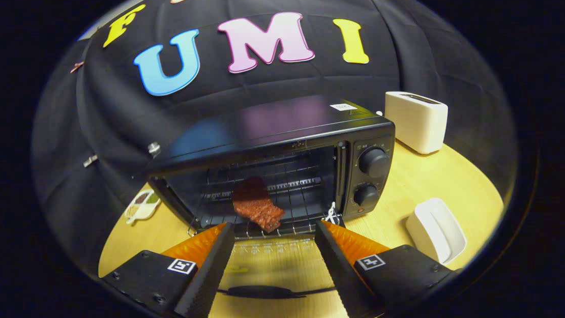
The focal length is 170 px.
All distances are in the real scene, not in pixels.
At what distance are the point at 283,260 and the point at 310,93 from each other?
0.675 meters

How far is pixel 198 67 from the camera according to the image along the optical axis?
0.502m

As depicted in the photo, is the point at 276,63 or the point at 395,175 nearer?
the point at 395,175

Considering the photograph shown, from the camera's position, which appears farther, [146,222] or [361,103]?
[361,103]

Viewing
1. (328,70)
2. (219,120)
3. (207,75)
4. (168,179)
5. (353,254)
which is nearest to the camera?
(353,254)

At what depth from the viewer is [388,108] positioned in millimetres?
466

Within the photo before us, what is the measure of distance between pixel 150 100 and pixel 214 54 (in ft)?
1.142

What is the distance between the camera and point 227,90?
58.6cm

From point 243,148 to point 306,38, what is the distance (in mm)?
698

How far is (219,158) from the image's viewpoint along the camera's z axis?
158 mm

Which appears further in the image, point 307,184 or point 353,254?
point 307,184

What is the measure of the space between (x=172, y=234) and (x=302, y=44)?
33.60 inches

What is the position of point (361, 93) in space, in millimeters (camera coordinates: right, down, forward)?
(396, -366, 694)

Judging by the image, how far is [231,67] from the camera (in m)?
0.543

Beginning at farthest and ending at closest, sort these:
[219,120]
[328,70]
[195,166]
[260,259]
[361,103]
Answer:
1. [361,103]
2. [328,70]
3. [219,120]
4. [260,259]
5. [195,166]

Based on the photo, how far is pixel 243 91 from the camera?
23.65 inches

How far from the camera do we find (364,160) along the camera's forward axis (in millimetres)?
170

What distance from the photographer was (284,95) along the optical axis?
639 mm

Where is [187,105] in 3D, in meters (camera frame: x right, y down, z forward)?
(-0.383, -0.254, 0.569)

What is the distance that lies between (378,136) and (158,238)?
46.6cm

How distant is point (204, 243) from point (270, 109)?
0.266 m

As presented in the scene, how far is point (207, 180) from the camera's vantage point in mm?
311

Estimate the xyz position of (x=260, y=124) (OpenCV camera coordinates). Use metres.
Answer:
(-0.030, -0.053, 0.217)
